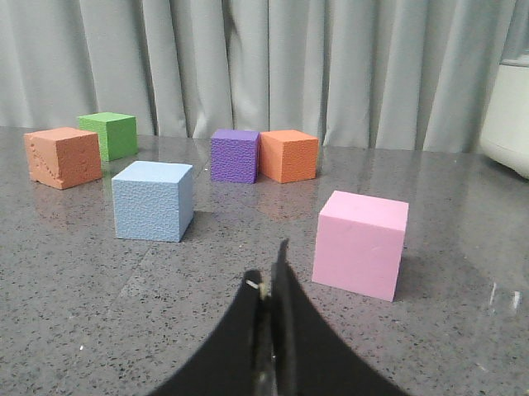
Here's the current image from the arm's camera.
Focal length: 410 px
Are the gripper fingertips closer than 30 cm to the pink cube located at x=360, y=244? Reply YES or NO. YES
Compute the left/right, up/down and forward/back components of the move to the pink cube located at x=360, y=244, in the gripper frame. 6.8 cm right, 7.3 cm down and 16.9 cm forward
